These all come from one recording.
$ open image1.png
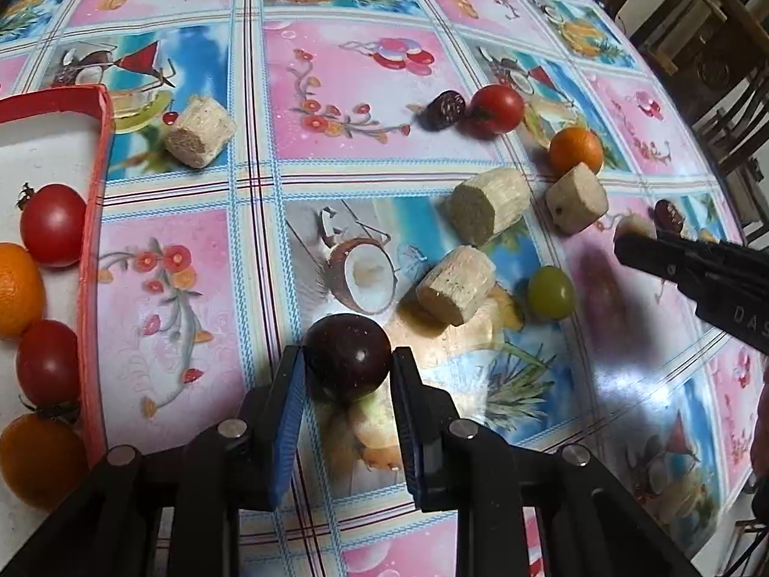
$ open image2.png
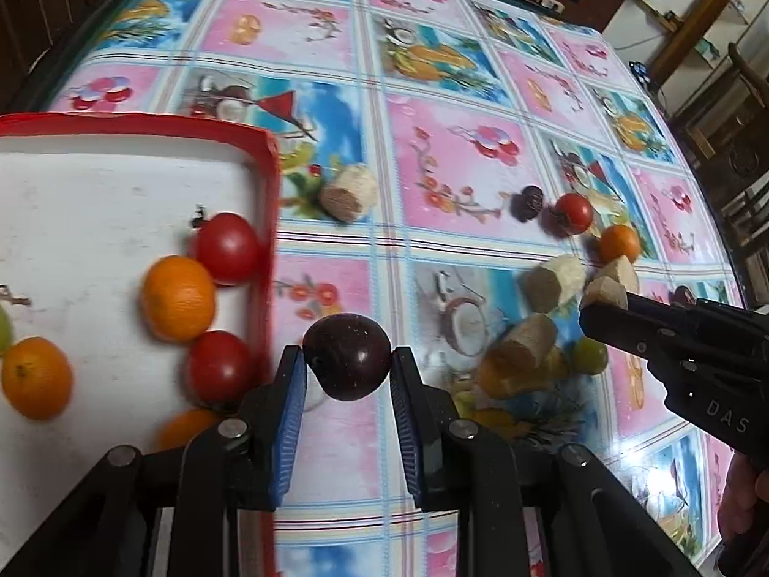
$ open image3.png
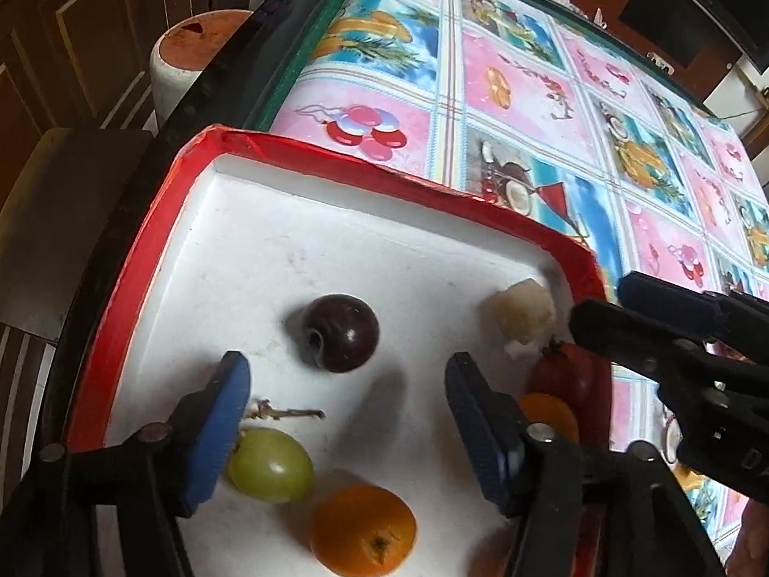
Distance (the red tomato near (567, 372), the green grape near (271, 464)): 4.7 inches
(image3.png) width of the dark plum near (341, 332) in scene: 1.0 inches
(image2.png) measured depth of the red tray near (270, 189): 7.1 inches
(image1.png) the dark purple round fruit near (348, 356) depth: 4.3 inches
